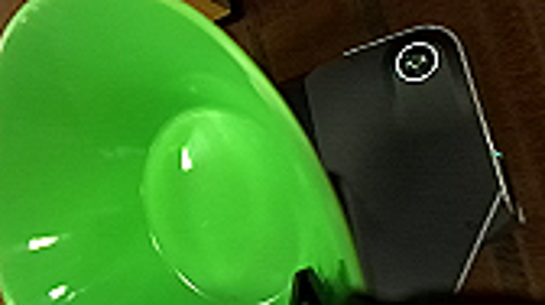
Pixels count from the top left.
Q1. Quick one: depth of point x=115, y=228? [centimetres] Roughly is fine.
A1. Roughly 17 centimetres from the viewpoint.

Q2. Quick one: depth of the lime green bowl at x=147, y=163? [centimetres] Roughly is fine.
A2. About 18 centimetres from the camera.

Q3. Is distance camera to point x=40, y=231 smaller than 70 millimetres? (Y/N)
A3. N

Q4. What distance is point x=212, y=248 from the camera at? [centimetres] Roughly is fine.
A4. About 17 centimetres.

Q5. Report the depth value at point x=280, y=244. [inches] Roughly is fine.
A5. Roughly 6 inches.

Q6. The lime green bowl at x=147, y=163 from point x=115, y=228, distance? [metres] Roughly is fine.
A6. That's roughly 0.04 metres.

